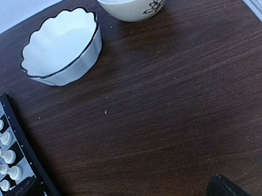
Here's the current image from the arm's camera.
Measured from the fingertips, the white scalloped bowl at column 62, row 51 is 11.2 in away.
